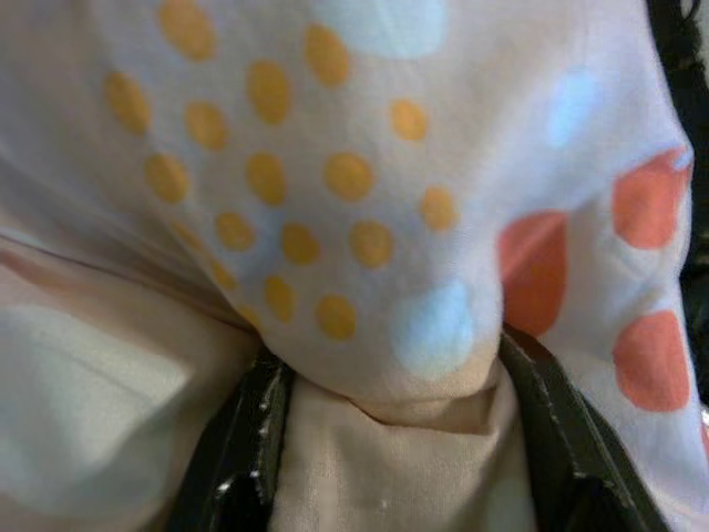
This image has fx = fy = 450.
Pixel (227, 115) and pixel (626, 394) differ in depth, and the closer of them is pixel (227, 115).
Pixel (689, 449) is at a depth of 84 mm.
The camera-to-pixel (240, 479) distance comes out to 65 mm.
